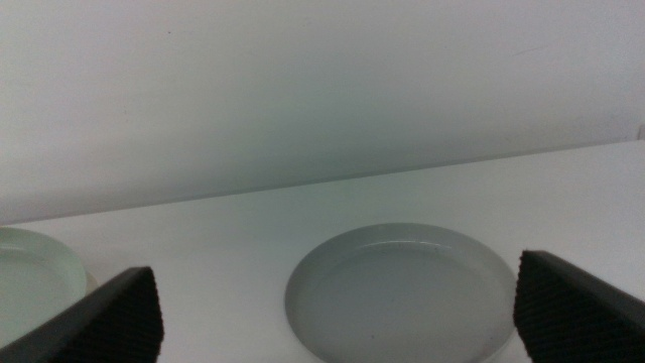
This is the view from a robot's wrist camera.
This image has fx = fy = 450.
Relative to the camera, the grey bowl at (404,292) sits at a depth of 402 millimeters.
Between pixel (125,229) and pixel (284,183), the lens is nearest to pixel (125,229).
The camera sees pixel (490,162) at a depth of 618 millimeters.
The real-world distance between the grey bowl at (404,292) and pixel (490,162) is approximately 295 millimeters.
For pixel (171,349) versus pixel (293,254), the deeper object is pixel (293,254).
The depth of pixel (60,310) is 419 millimeters.
